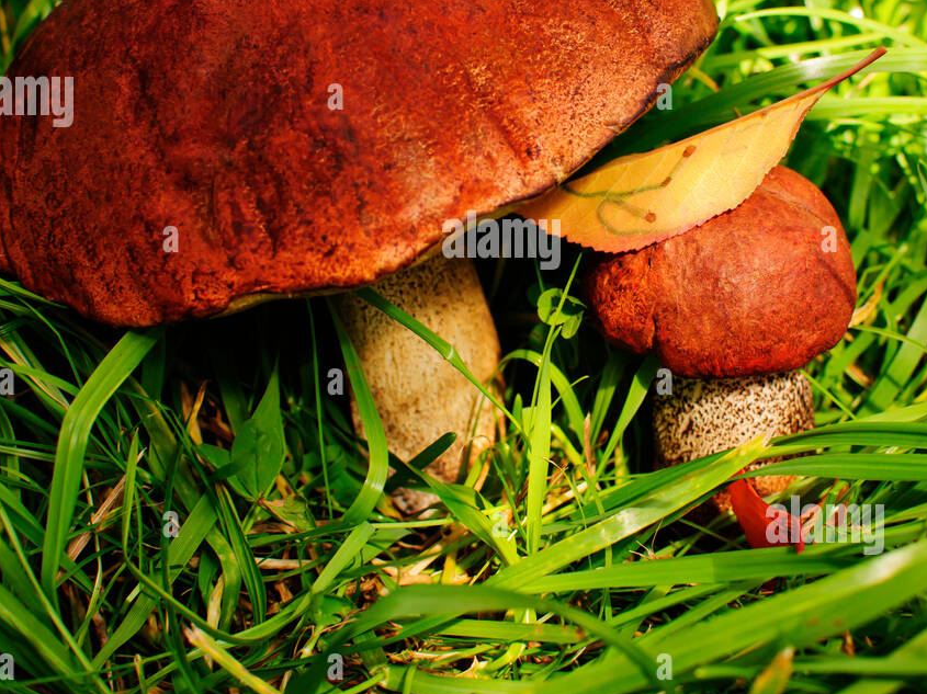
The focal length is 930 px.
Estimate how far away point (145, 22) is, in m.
0.141
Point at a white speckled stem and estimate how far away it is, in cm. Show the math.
Location: (421, 372)
Edge pixels: (421, 263), (433, 502)
Span in pixels = √((433 − 421)² + (502 − 263)²) = 239 px
True span ≈ 4.6 cm
Distance = focal length × true span / span in pixels = 930 × 4.6 / 239 = 17.9 cm
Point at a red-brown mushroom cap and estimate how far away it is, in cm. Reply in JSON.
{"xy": [324, 79], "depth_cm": 13.0}
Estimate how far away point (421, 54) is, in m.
0.131
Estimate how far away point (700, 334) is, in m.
0.150
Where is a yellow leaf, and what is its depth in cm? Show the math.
Location: (676, 178)
Edge pixels: (550, 231), (884, 53)
Span in pixels = √((884 − 550)² + (231 − 53)²) = 378 px
True span ≈ 6.1 cm
Distance = focal length × true span / span in pixels = 930 × 6.1 / 378 = 15.0 cm
